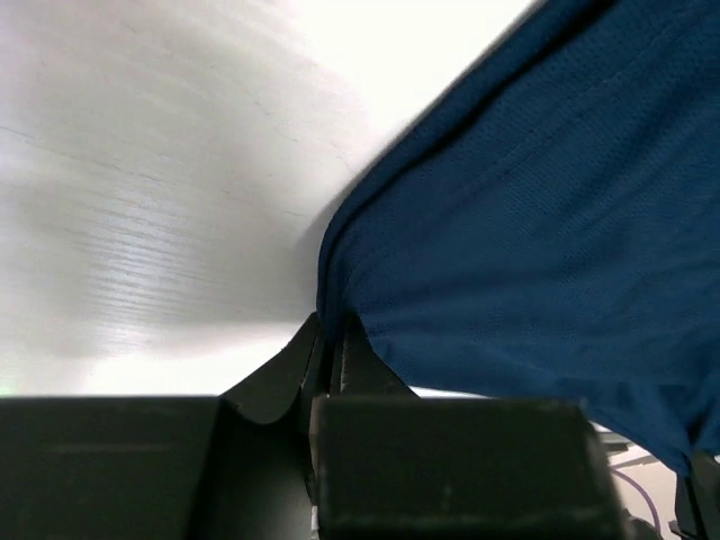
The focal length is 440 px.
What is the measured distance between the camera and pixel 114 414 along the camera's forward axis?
0.03 meters

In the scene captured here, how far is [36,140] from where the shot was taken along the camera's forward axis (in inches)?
3.17

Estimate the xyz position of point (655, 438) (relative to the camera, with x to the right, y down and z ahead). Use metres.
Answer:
(0.225, 0.124, 0.328)

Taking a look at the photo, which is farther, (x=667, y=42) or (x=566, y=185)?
(x=566, y=185)

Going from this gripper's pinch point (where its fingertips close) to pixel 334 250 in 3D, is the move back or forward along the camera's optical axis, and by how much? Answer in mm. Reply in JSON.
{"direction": "back", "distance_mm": 28}

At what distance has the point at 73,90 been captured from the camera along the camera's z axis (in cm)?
7.4

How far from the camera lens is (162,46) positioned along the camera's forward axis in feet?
0.23

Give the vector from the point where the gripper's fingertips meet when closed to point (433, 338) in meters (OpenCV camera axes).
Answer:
(0.035, 0.008, 0.017)

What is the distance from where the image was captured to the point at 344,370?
0.307 ft

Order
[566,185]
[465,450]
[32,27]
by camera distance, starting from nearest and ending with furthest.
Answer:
[465,450]
[32,27]
[566,185]

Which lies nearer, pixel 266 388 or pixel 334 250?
pixel 266 388

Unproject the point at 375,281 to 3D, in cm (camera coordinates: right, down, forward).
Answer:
(0.6, 0.3, 13.4)

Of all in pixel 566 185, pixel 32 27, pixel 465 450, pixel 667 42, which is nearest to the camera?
pixel 465 450

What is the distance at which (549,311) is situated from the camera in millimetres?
165

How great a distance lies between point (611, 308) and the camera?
0.18 metres

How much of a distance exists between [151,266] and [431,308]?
0.09 metres

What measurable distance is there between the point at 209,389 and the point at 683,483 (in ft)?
1.45

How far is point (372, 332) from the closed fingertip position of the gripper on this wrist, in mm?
13

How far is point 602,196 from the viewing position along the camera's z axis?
0.12 meters

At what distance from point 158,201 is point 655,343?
23.2 cm

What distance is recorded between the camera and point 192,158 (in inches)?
3.54

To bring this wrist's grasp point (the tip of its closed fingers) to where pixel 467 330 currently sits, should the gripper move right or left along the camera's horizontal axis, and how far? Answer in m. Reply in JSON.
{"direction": "right", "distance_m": 0.047}

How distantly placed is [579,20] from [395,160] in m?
0.04

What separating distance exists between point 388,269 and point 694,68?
85mm

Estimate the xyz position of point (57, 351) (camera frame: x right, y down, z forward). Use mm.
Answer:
(-96, 25, 141)

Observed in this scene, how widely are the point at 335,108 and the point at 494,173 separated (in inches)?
1.81
